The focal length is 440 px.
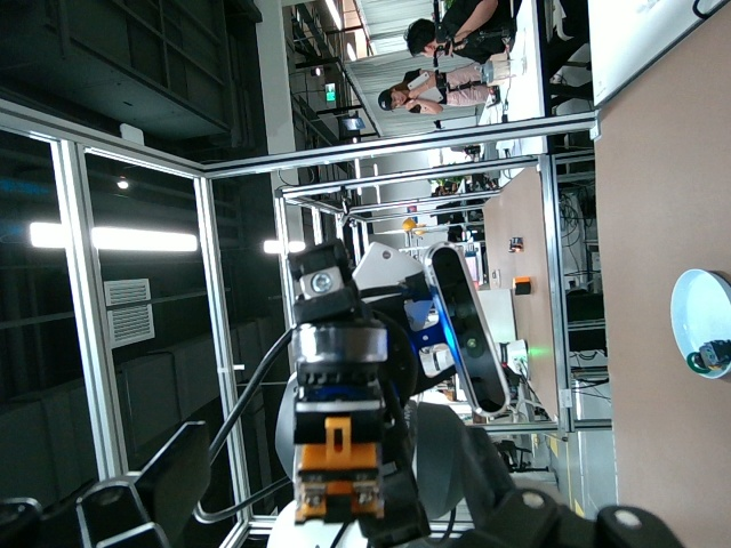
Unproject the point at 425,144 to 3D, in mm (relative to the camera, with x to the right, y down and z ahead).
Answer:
(166, -382, 1282)

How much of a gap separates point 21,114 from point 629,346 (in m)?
1.39

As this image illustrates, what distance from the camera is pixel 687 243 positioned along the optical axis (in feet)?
2.62

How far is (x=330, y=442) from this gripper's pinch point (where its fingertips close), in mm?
6

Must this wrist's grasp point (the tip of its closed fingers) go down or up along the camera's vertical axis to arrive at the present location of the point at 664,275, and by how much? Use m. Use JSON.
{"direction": "up", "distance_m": 0.060}

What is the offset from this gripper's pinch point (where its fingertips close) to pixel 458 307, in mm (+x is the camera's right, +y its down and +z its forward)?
(69, -39, 120)

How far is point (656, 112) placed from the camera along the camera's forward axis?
871 millimetres

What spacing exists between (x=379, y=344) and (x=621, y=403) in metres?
1.24

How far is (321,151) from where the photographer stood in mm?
1314

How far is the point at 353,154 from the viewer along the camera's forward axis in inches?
51.31

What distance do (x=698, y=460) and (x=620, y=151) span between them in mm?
688

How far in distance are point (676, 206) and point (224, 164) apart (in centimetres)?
116.6

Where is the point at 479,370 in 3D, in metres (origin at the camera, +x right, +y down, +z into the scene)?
(0.071, 0.061, 0.284)

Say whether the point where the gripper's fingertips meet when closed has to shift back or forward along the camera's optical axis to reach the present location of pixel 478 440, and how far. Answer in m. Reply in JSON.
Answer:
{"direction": "back", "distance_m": 0.028}

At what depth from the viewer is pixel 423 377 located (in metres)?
0.30

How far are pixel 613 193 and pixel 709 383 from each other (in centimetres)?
53.1

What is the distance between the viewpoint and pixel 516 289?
238.7cm

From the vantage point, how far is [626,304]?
1095 mm

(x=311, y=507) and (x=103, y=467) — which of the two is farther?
(x=103, y=467)

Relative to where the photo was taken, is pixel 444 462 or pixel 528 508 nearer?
pixel 528 508

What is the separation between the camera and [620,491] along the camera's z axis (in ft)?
4.03

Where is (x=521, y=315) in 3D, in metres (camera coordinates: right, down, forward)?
(0.902, 0.235, 2.602)

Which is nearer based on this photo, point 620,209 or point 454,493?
point 454,493

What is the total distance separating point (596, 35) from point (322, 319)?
129.8 centimetres

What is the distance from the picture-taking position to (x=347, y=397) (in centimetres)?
17.4

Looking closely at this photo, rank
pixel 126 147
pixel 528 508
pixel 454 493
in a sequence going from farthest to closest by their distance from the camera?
1. pixel 126 147
2. pixel 454 493
3. pixel 528 508

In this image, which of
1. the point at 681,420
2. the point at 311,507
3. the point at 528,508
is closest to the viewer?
the point at 528,508
